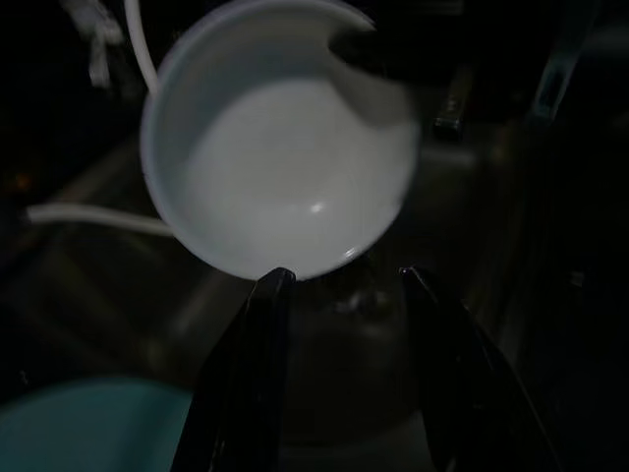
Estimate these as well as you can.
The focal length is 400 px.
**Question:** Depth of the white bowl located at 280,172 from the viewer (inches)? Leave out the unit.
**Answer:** 9.4

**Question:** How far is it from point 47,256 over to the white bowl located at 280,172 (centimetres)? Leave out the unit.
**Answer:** 24.2

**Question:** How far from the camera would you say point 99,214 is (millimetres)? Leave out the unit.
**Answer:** 378

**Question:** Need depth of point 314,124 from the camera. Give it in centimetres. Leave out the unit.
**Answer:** 23.2

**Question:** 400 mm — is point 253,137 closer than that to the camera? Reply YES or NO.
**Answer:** YES.

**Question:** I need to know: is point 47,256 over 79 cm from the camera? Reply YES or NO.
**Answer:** NO.

